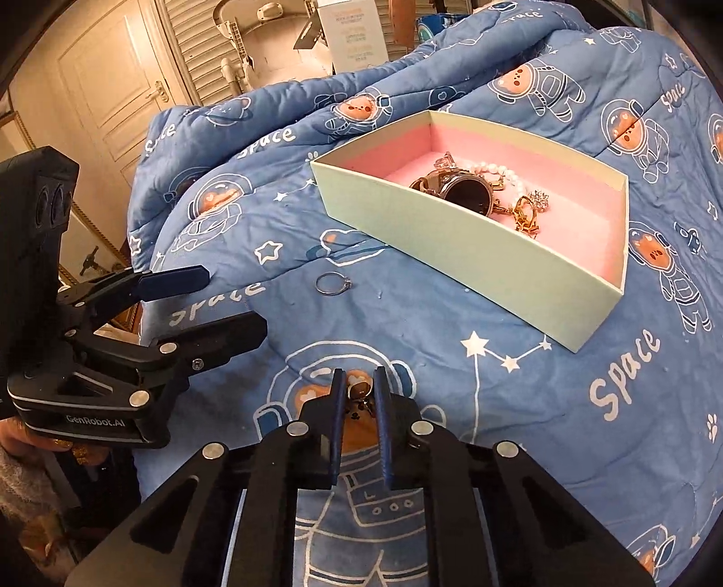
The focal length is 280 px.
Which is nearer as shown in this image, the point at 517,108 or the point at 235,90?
the point at 517,108

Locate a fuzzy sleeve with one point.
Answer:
(27, 478)

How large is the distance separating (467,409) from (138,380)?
12.8cm

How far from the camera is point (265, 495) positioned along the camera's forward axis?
5.0cm

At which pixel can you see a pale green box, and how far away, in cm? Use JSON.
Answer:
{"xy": [475, 257], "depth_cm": 12.6}

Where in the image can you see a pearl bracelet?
(497, 170)

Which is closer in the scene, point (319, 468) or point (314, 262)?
point (319, 468)

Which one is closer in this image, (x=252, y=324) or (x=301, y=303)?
(x=252, y=324)

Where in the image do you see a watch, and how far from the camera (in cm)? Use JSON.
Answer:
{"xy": [465, 190], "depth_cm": 15.3}

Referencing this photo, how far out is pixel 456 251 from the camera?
0.133 meters

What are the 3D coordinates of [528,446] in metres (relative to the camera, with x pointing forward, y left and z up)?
(0.090, -0.071, -0.060)

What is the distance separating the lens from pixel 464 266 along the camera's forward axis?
136 millimetres

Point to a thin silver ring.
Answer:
[333,284]

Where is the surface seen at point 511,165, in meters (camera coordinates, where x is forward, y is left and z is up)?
(0.201, -0.135, 0.125)

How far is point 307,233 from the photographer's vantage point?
19.5cm

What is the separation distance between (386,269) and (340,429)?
104 mm

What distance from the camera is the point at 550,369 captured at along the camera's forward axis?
0.108 meters

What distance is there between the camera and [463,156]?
0.233 m

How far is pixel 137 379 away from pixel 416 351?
11.9cm

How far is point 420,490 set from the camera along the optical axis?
0.090 m

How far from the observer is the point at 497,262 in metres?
0.117

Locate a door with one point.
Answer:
[121,86]

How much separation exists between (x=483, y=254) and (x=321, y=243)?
10.9 cm
